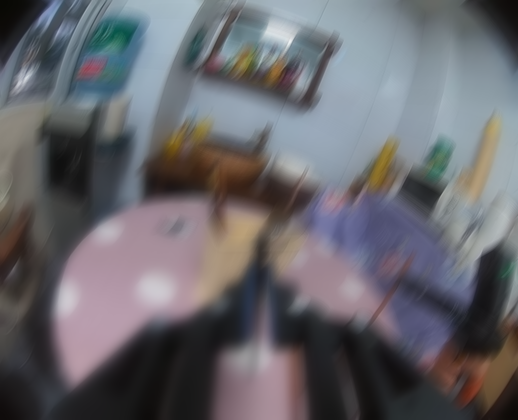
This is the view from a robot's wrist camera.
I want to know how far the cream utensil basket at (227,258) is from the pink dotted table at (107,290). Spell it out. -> twenty-two centimetres
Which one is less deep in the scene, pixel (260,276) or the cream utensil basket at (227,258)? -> pixel (260,276)
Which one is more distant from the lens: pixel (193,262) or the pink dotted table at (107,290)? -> pixel (193,262)
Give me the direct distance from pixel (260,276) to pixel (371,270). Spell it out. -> one hundred centimetres
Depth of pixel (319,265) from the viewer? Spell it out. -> fifty-four centimetres
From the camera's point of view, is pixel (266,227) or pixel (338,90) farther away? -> pixel (338,90)
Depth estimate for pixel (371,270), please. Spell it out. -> eighty-nine centimetres
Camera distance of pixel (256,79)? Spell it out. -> ninety-five centimetres
